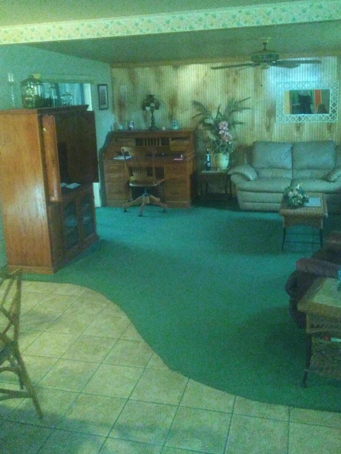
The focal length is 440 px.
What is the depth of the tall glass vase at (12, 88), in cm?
448.5
